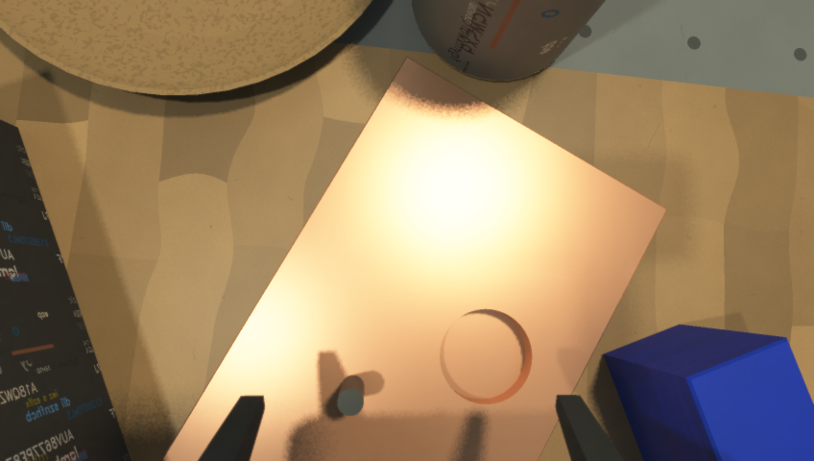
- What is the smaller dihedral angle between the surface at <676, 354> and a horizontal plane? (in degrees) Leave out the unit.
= 90
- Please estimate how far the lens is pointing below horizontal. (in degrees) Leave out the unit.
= 83
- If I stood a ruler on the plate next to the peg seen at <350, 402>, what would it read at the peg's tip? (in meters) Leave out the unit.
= 0.026
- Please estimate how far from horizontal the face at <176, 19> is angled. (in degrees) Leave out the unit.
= 0
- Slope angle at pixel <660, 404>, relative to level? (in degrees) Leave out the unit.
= 90
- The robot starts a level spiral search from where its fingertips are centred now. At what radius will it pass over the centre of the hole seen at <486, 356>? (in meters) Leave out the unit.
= 0.031
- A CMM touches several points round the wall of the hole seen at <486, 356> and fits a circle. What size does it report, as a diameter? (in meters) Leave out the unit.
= 0.033
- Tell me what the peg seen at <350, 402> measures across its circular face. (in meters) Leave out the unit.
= 0.008
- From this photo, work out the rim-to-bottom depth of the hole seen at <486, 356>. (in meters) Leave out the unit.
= 0.009
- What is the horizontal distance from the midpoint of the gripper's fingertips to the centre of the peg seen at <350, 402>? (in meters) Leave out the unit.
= 0.017
